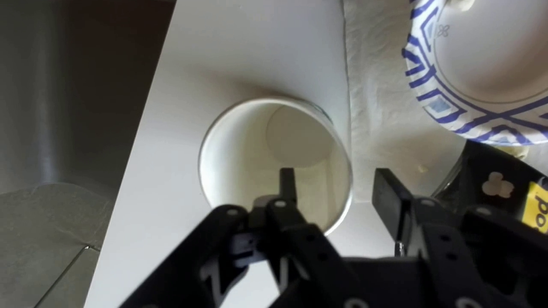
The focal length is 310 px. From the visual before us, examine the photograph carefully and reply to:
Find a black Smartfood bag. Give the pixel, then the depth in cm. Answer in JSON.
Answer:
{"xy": [492, 181], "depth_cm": 23.4}

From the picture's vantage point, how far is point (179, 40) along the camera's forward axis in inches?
11.17

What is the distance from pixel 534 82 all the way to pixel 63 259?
173.6 cm

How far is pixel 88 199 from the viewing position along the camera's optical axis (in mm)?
1294

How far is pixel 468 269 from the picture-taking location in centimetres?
8.2

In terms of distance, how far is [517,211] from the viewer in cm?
22.7

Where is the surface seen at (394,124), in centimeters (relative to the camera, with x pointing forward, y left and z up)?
(26.1, -9.8, 2.6)

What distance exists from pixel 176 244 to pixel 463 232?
0.981 feet

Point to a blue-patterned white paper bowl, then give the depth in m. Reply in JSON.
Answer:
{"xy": [435, 99], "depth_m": 0.219}

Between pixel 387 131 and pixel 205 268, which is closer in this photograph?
pixel 205 268

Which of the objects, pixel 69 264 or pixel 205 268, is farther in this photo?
pixel 69 264

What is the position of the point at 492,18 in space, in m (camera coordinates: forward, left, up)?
(0.226, -0.155, 0.099)

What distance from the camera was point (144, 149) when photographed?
0.322 meters

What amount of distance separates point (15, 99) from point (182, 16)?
547 millimetres

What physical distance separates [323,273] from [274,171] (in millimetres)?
192

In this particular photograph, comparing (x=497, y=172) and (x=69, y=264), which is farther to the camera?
(x=69, y=264)

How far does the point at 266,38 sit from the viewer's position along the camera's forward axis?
266mm

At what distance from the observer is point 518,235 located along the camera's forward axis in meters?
0.104

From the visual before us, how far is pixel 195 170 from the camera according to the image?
0.316m
